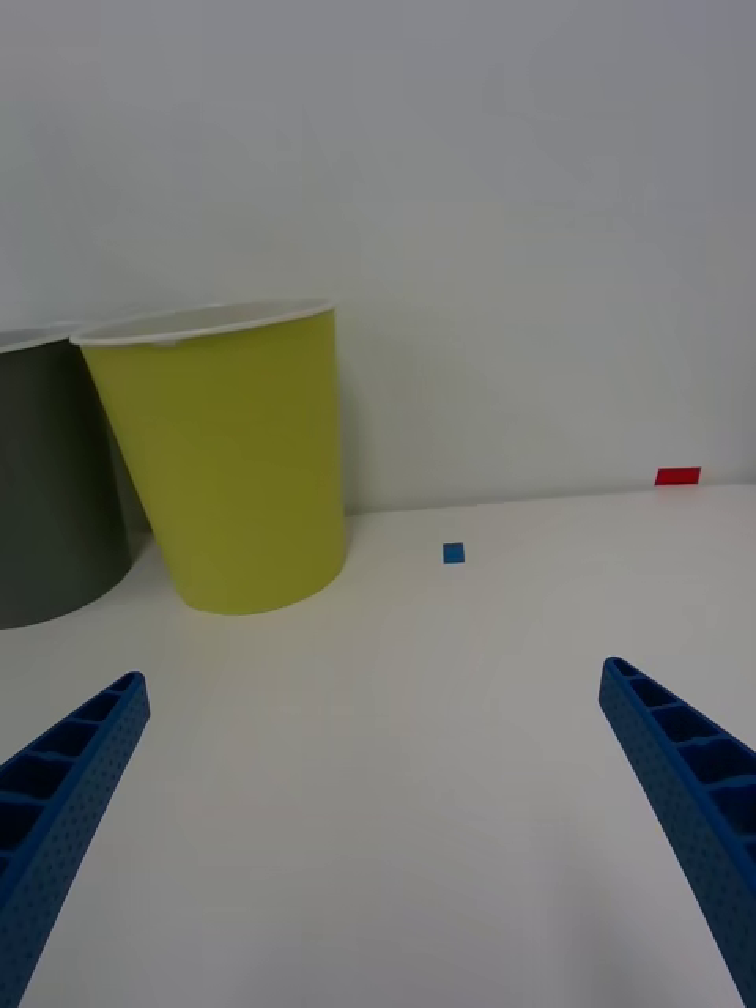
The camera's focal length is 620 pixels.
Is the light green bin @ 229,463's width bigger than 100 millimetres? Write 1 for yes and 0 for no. 1
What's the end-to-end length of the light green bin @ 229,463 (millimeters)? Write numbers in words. two hundred eighty-two millimetres
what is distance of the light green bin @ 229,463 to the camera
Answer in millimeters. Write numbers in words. four hundred sixty-four millimetres
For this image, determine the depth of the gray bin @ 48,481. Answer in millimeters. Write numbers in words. five hundred thirty millimetres
